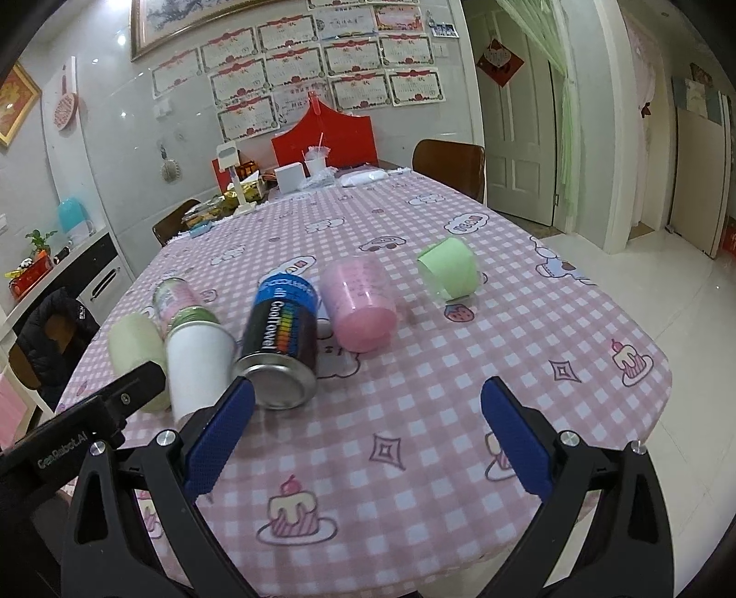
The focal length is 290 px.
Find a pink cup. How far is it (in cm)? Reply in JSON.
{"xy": [353, 285], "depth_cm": 24.0}
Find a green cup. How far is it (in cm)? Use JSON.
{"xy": [448, 268], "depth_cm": 25.6}
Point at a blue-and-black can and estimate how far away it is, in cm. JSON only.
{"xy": [277, 360], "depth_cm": 18.0}
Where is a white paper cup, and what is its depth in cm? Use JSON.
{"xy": [200, 349], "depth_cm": 20.0}
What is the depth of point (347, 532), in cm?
12.9
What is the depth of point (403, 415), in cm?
19.5
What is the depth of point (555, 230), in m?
1.86
